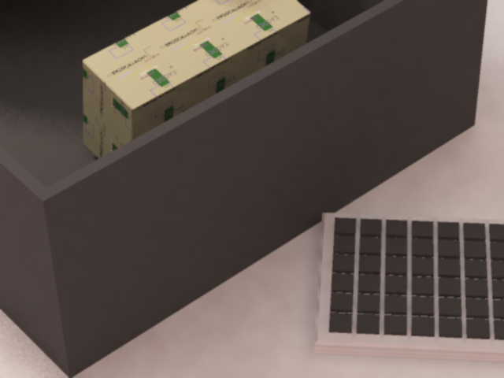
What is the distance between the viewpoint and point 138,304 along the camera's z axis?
109.7 cm

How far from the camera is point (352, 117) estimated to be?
115.1 cm

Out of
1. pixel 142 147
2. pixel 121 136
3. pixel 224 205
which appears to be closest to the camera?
pixel 142 147

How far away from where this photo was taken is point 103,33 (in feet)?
4.480

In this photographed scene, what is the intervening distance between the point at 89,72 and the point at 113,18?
0.694 ft

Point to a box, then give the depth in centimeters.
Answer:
(183,64), 118.4 centimeters

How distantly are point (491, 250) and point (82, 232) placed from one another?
0.313m

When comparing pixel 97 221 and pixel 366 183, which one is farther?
pixel 366 183

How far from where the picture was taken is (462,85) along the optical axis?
122.9cm

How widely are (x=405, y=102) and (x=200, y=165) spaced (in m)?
0.203

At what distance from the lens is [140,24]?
1.374 meters

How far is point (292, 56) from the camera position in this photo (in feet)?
3.517

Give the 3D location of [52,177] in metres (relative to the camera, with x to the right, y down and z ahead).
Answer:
(-0.156, -0.009, 1.234)

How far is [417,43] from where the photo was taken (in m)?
1.157

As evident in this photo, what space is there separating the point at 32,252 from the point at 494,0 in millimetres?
550

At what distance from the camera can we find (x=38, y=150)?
1.258 m

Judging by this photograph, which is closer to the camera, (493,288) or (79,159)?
(493,288)

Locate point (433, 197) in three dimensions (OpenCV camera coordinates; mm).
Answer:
(139, 6, 1214)
